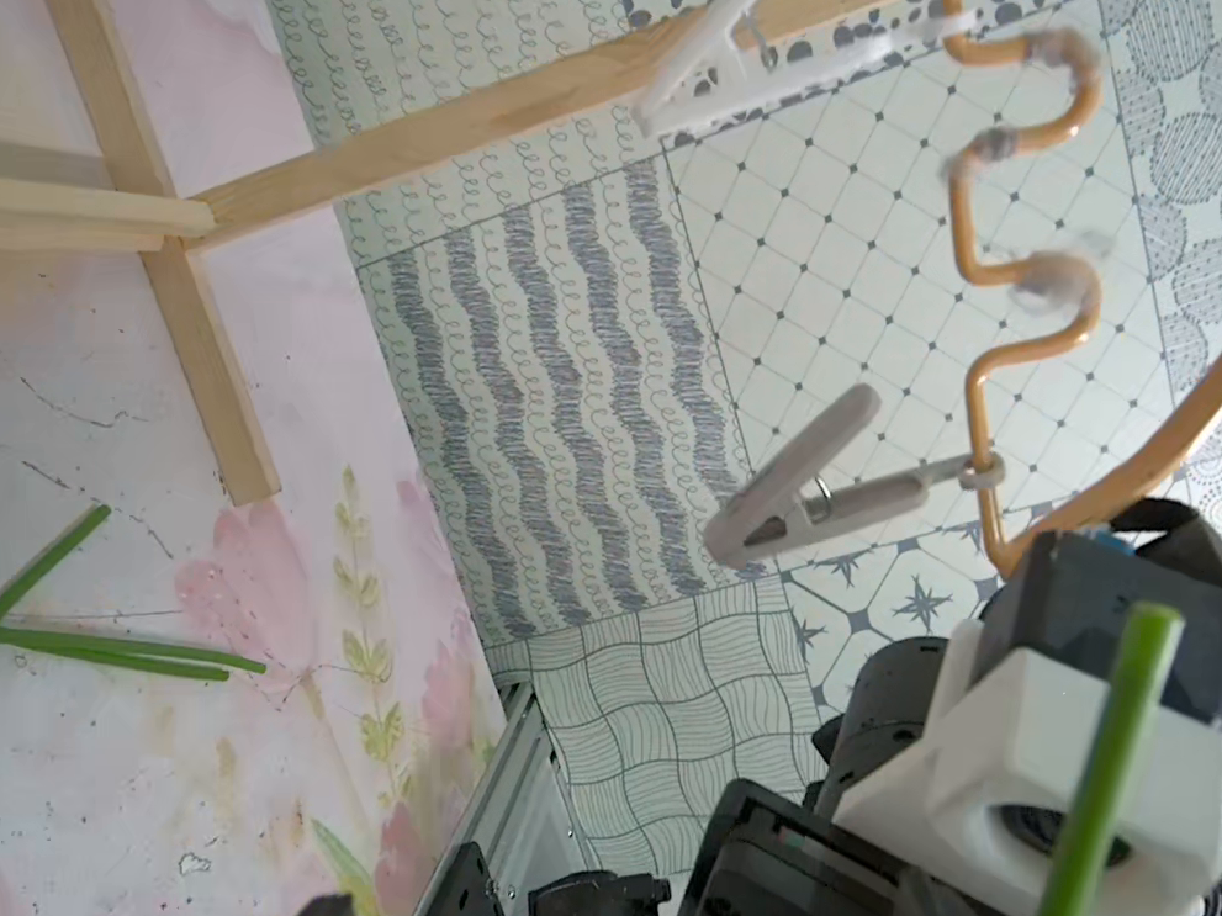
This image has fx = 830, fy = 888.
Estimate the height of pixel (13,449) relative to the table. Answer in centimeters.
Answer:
about 0.0 centimetres
